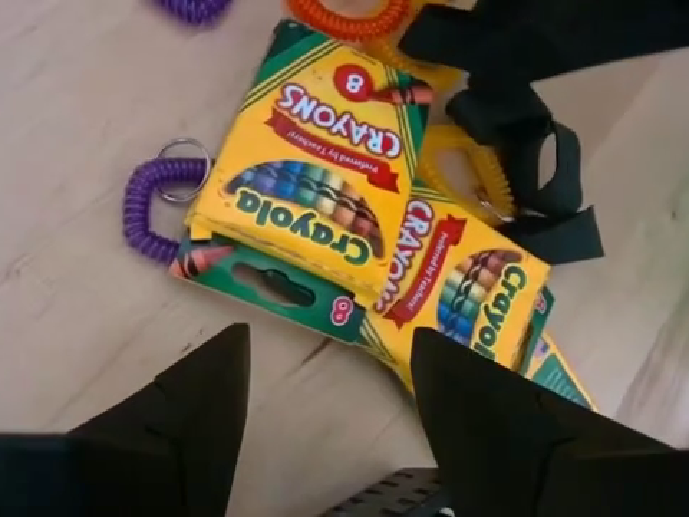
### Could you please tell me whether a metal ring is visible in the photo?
Yes, a metal ring is visible.

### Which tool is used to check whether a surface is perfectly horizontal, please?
A spirit level

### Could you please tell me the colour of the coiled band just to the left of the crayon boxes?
The coiled band is purple.

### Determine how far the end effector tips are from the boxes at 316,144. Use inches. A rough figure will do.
4

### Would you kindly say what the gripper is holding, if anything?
The gripper does not appear to be holding anything, as its jaws are open and the space between them is empty.

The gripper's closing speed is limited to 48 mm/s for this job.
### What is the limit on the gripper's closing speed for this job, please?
The gripper's closing speed is limited to 48 mm/s.

